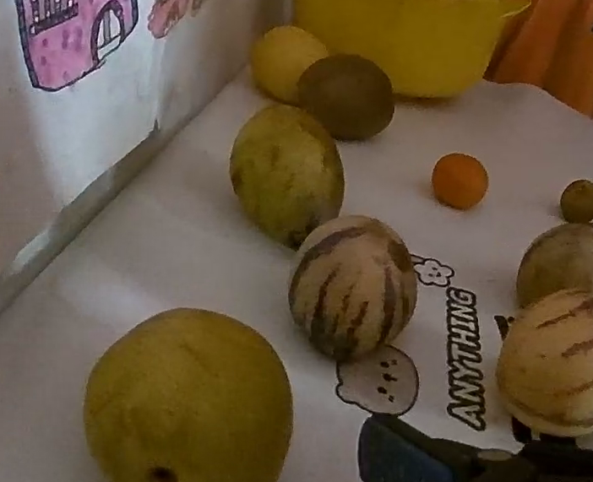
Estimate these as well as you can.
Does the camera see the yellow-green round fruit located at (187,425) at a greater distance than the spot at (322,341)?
no
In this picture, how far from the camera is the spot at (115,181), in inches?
11.3 in
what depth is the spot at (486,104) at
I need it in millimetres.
540 mm
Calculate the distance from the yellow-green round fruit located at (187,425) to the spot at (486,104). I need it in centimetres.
48.5 cm
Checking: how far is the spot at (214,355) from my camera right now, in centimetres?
14.0 cm
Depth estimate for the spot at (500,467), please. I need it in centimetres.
9.6 cm
